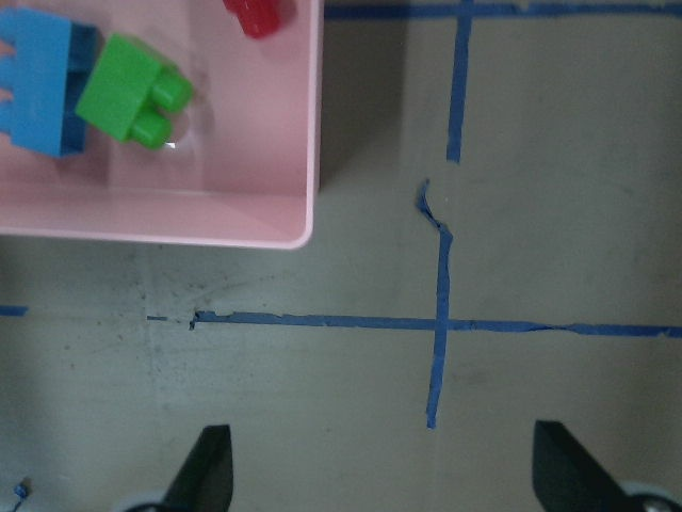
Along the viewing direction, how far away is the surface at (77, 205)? roughly 354 mm
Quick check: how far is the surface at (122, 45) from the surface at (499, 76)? roughly 256 mm
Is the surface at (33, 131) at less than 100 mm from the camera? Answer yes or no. no
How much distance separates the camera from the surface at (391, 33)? roughly 344 mm
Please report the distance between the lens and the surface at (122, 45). roughly 326 mm
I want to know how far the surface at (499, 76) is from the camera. roughly 348 mm
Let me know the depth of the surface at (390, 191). roughly 378 mm
